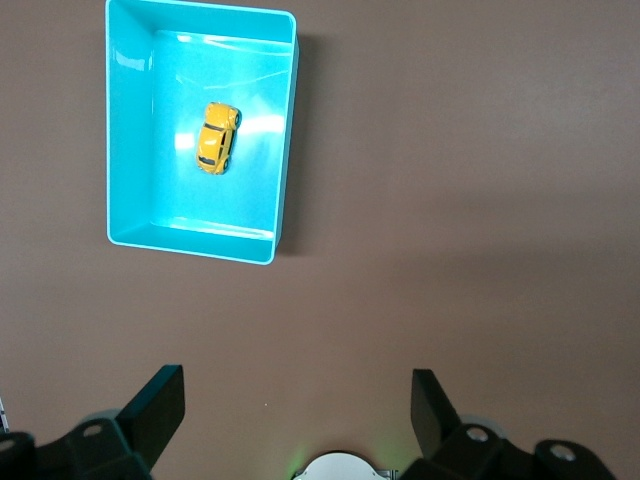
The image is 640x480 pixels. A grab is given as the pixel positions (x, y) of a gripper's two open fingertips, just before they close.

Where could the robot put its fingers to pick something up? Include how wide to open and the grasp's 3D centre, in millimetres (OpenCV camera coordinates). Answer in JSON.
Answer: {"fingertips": [[196, 138], [242, 141]], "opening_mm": 72, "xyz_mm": [-159, -160, 593]}

